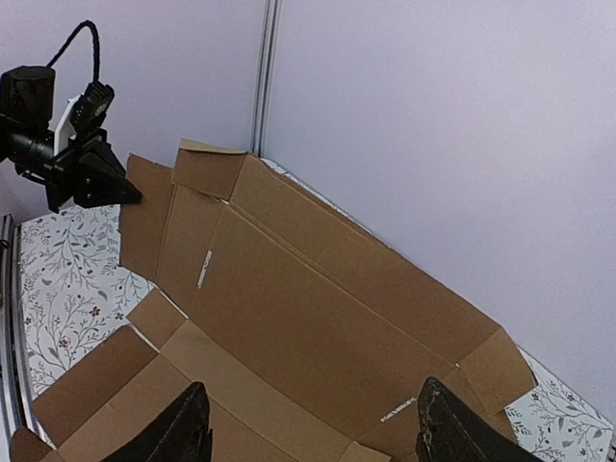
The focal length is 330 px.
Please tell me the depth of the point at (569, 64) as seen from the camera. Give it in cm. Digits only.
32

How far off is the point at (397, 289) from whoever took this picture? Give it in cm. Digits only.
25

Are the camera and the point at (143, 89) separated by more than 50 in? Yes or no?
no

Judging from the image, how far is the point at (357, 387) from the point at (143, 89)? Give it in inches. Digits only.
30

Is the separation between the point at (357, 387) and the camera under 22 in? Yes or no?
yes

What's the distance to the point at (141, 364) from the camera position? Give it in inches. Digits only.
13

